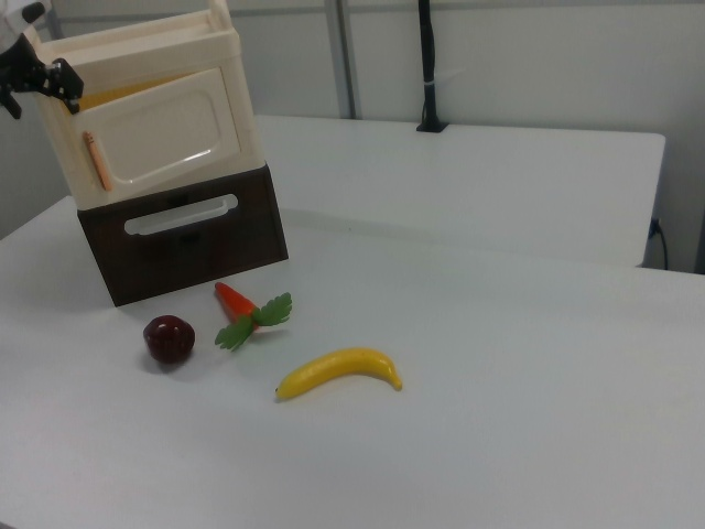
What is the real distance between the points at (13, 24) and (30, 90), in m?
0.134
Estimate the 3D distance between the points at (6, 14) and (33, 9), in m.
0.039
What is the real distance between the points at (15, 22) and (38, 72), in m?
0.091
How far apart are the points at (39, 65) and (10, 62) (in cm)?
5.2
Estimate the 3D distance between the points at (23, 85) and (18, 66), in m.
0.050
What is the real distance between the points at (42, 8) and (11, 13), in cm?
4.5
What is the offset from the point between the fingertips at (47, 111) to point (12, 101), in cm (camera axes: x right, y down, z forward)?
-4.5, -1.1, -2.0
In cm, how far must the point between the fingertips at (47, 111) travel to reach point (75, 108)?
5.3
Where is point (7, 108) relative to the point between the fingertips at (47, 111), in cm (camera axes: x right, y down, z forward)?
-5.0, 0.1, -2.7
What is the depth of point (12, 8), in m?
0.860
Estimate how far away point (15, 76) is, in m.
0.923
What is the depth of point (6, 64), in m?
0.901
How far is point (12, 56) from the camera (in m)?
0.899
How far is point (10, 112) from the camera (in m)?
1.031
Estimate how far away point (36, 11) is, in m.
0.889
